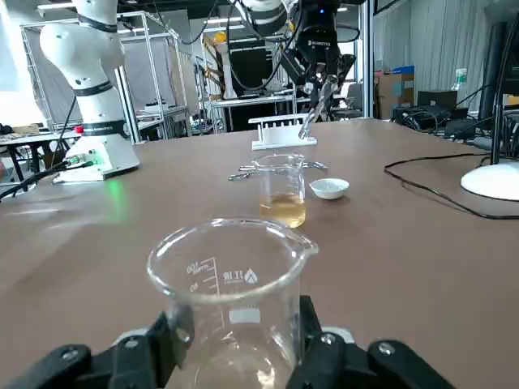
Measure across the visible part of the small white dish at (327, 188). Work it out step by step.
Real size ≈ 5.9 cm
Edge pixels: (312, 189), (347, 189)
Size in the image = 347 - 312 = 35 px
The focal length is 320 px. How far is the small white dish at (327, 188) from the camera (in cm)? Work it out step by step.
Distance from the camera = focal length · real size / size in the image = 320 · 5.9 / 35 = 53.9 cm
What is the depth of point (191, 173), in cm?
84.5
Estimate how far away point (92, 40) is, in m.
0.76
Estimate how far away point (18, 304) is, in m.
0.35
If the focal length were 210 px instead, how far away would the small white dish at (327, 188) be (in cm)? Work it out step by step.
Distance from the camera = focal length · real size / size in the image = 210 · 5.9 / 35 = 35.4 cm
